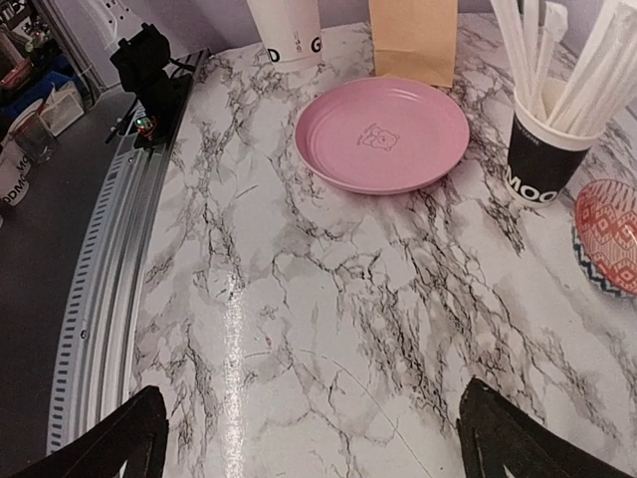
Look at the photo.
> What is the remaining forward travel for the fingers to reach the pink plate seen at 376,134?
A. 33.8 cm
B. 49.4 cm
A
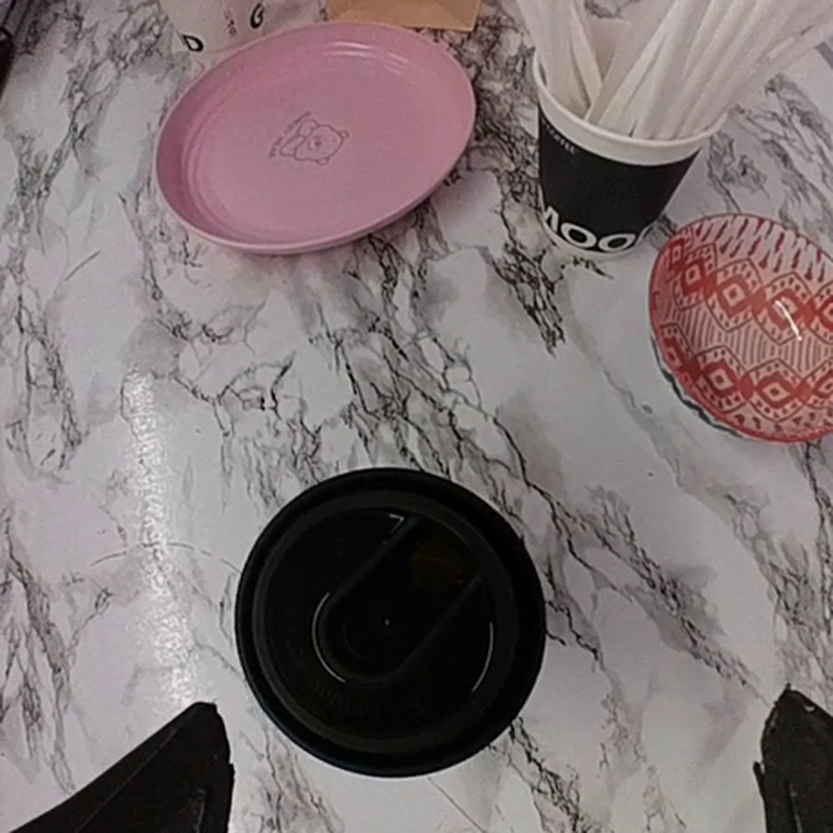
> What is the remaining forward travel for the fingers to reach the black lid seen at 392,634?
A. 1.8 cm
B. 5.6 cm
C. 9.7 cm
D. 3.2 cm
B
